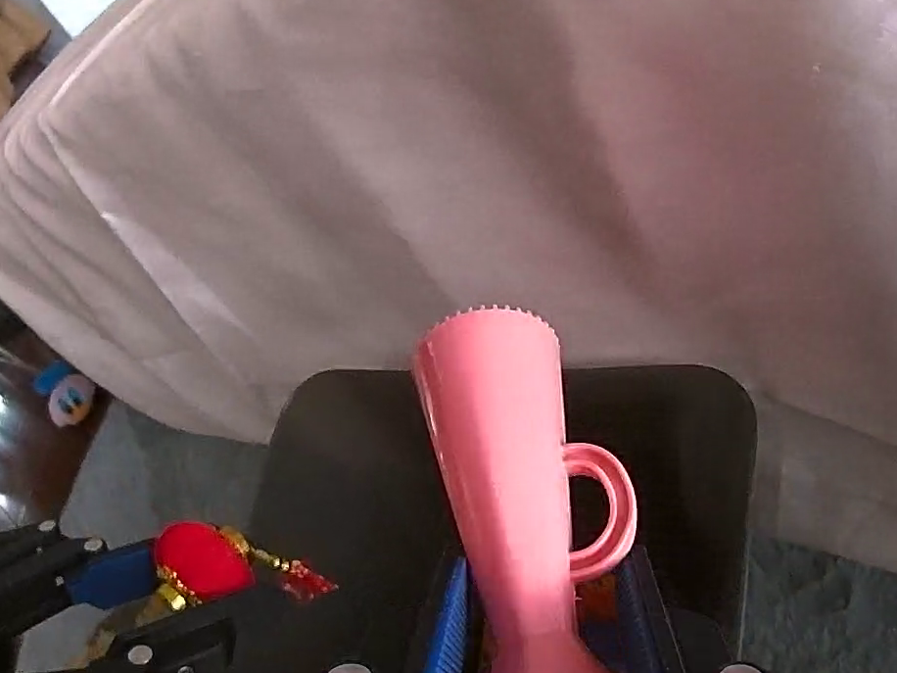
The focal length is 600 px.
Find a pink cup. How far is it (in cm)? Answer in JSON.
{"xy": [487, 370], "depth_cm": 12.3}
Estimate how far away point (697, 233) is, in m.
0.14
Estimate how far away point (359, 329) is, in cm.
23.5
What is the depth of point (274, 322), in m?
0.25
